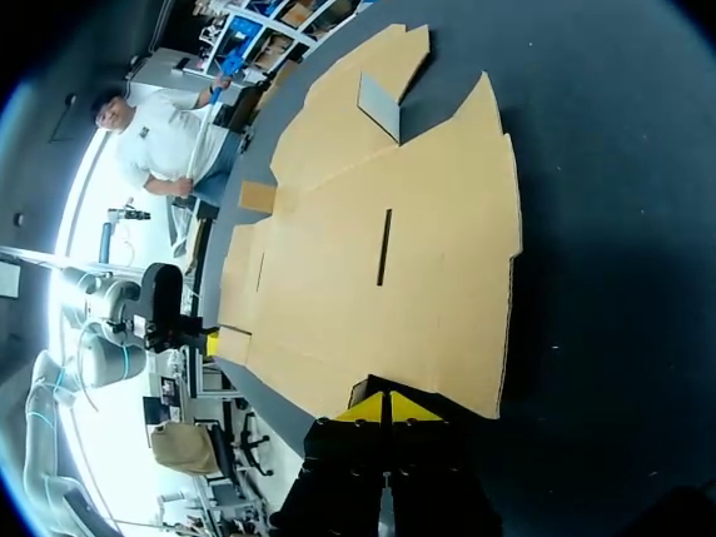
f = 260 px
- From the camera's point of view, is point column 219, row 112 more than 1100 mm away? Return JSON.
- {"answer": true}
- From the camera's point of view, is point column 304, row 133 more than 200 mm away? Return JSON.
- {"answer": true}
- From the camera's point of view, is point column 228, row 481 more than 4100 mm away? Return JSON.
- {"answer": false}
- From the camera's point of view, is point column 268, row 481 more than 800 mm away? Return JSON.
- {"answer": true}
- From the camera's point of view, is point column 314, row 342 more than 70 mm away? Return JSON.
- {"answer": true}
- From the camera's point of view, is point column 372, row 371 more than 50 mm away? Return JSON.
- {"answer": true}
